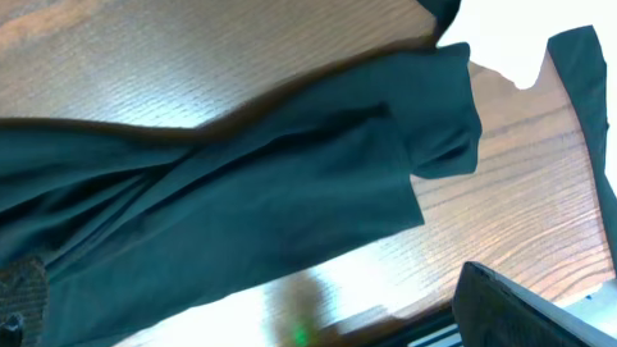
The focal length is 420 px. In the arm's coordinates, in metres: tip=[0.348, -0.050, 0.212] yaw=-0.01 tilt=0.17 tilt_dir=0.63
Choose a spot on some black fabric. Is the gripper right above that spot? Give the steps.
Black fabric: pixel (161, 222)
Going straight down, the gripper lands at: (210, 91)
Error right in the image ≈ -0.041 m
Error up in the image ≈ -0.098 m
Image right, in the arm's axes = (cos(yaw), sin(yaw)) = (cos(-0.01), sin(-0.01)) = (1.000, -0.010)
Image up, in the arm's axes = (-sin(yaw), cos(yaw)) = (0.010, 1.000)
Move = error right × image right + error up × image up = -0.041 × (1.000, -0.010) + (-0.098) × (0.010, 1.000) = (-0.042, -0.098) m
New position = tip + move = (0.348, -0.050) + (-0.042, -0.098) = (0.306, -0.148) m
Length of the move = √((-0.042)² + (-0.098)²) = 0.107 m
Lined up (within 0.02 m)? 0.107 ≥ 0.02, so no
